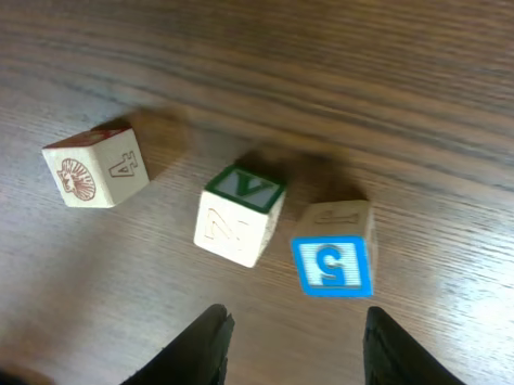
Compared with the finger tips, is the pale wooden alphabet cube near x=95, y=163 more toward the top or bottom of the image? top
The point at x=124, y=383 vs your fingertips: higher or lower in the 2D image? lower
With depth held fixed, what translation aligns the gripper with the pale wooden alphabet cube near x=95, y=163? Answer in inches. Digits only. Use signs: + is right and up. (-3.5, 0.8)
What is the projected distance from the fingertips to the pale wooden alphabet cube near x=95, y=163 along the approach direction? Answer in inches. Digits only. 2.9
